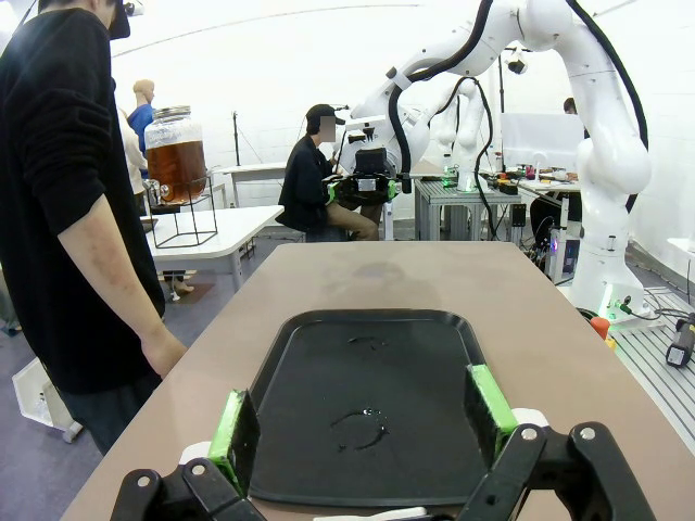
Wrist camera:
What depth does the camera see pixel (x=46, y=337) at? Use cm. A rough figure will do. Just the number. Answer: 46
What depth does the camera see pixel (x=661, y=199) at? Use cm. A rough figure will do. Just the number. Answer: 268
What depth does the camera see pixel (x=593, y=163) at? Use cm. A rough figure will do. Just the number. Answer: 68
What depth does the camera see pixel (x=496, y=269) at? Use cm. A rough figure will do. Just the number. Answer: 77
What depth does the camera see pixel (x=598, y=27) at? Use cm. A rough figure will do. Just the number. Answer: 53
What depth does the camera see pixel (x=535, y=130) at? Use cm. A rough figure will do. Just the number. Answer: 224
